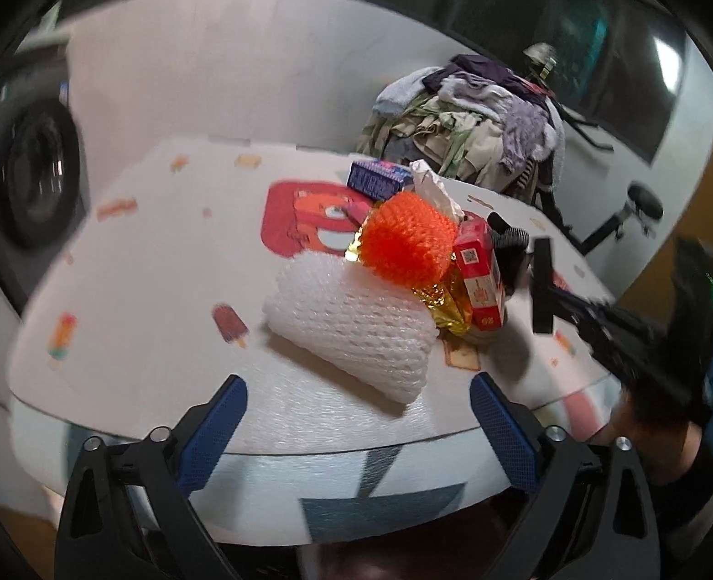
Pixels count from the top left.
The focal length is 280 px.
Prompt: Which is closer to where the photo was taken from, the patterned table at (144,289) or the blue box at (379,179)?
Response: The patterned table.

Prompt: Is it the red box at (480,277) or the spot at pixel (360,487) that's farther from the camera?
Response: The red box at (480,277).

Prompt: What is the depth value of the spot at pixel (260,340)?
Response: ~20.1cm.

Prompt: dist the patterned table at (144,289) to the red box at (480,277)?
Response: ~28.7cm.

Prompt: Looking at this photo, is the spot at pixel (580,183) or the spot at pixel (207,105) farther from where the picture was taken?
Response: The spot at pixel (580,183).

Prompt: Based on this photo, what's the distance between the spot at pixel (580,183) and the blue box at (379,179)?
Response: ~142.8cm.

